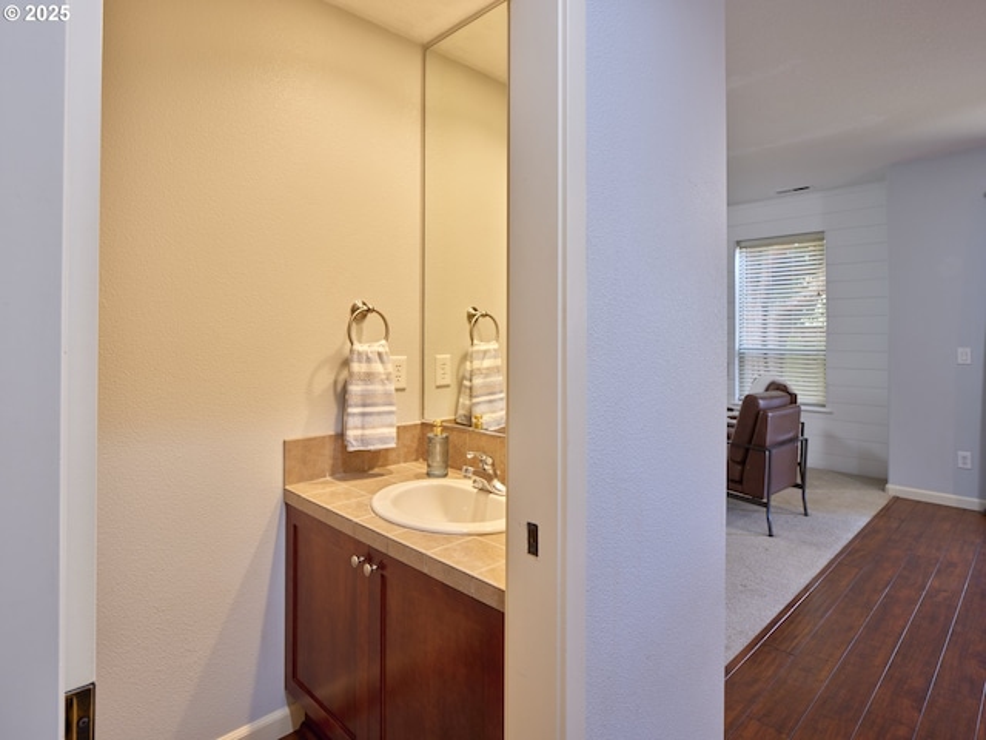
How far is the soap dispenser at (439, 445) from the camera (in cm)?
192.5
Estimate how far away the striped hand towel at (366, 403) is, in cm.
185.7
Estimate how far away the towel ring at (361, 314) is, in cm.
193.4
